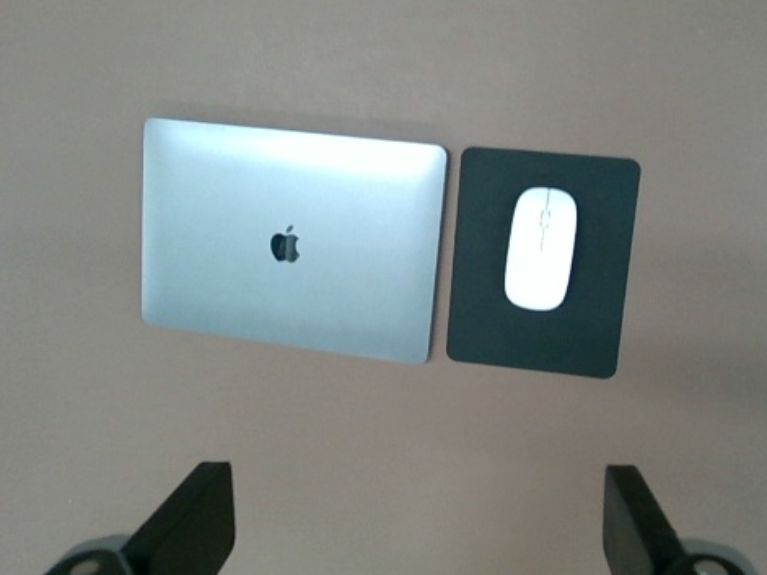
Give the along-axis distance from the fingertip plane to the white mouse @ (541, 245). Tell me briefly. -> 42 cm or so.
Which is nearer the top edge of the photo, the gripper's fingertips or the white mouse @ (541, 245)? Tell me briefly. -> The white mouse @ (541, 245) is nearer the top of the photo than the gripper's fingertips.
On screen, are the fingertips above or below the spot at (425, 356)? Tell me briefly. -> The fingertips appear below the spot at (425, 356) in the photo.
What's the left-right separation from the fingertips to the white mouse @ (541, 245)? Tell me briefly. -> Roughly 9 cm to the right for the white mouse @ (541, 245).
